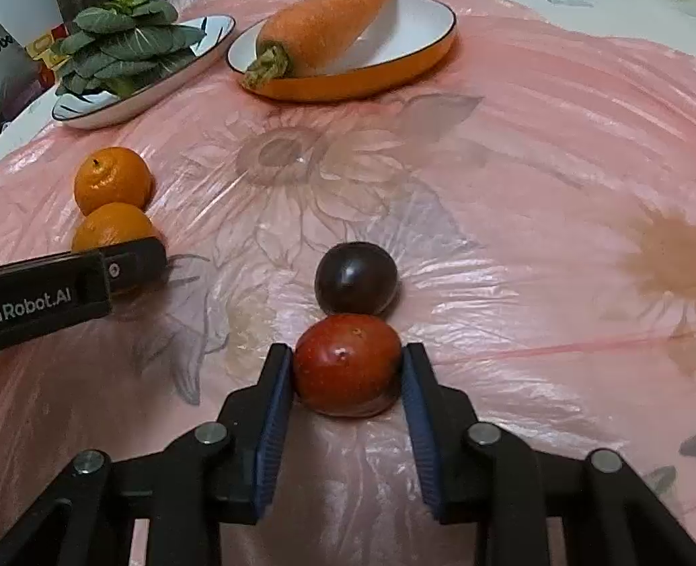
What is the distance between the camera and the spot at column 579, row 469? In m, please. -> That's 0.07 m.
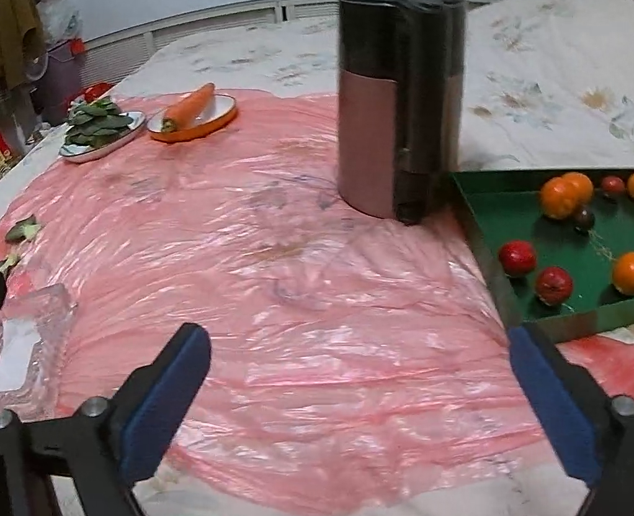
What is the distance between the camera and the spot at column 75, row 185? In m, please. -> That's 0.51 m.
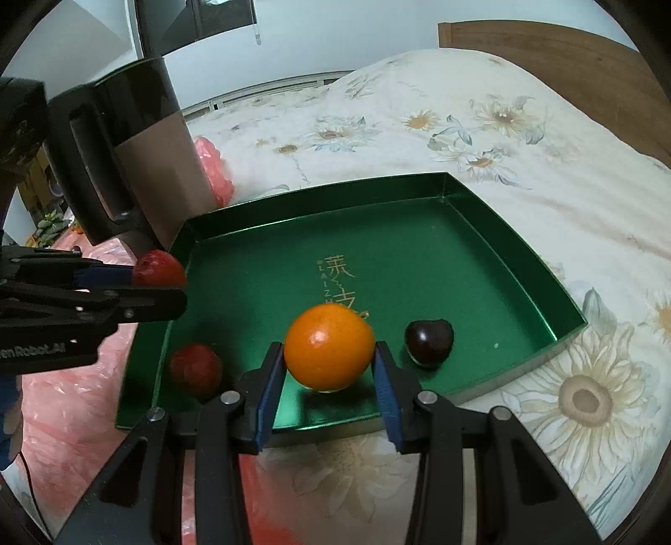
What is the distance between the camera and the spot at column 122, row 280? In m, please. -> That's 0.13 m.
